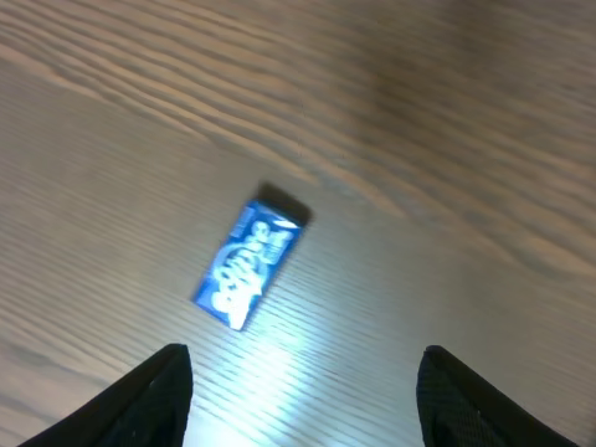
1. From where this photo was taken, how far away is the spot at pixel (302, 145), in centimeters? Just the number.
26.1
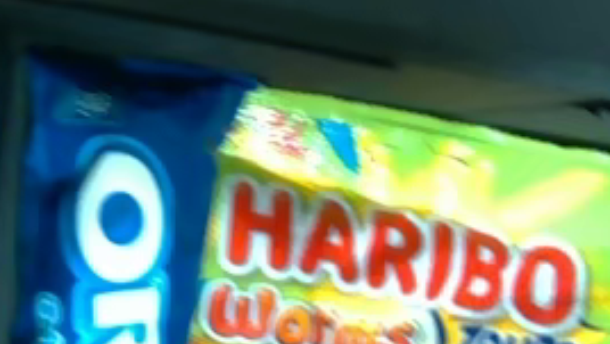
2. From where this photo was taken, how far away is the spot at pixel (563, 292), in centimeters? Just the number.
22.7
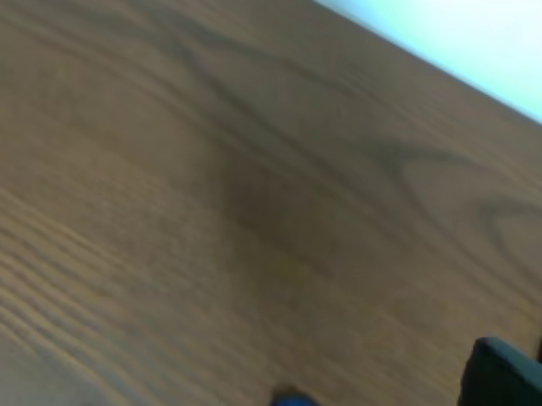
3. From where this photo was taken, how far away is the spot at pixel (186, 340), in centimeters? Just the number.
40.1
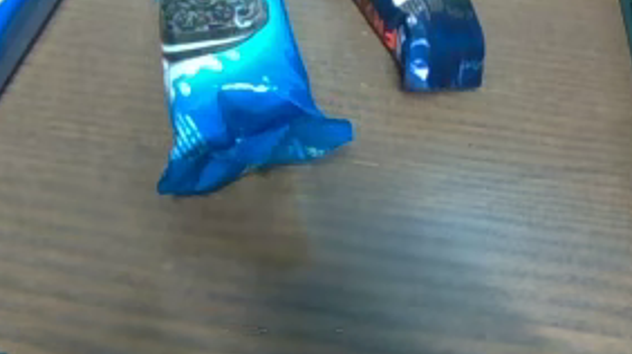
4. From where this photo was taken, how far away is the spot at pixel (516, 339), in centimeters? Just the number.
21.4
